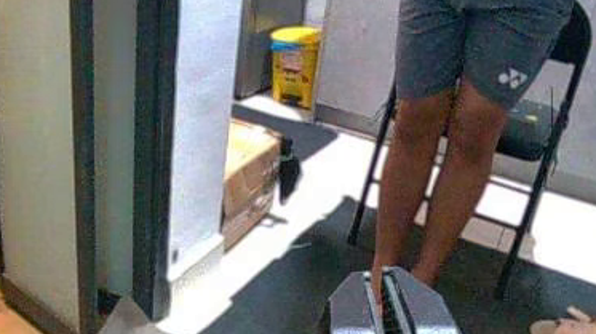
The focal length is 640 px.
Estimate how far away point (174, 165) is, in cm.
119.7
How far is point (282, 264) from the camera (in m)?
1.57
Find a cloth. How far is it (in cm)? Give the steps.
Position in the image: (483, 16)
Edges: (400, 19), (556, 35)
Apparent size = √((556 - 400)² + (35 - 19)²) = 157 px
Real size ≈ 30.0 cm
Depth = focal length × real size / apparent size = 640 × 30.0 / 157 = 122.3 cm
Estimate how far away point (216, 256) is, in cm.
146.2
